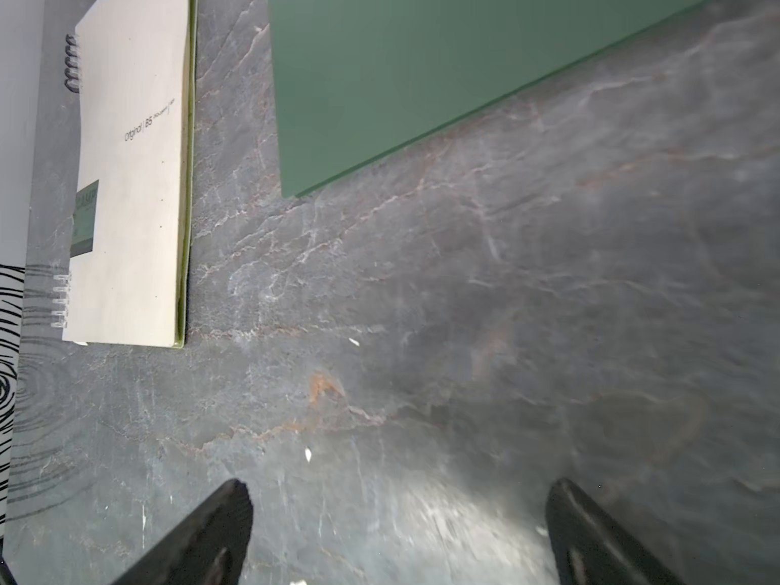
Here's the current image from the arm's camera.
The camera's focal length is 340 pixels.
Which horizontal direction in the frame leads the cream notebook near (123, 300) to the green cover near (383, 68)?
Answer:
right
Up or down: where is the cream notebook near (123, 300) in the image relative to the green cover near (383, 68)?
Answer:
down
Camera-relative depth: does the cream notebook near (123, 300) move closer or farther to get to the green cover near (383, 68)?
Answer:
closer
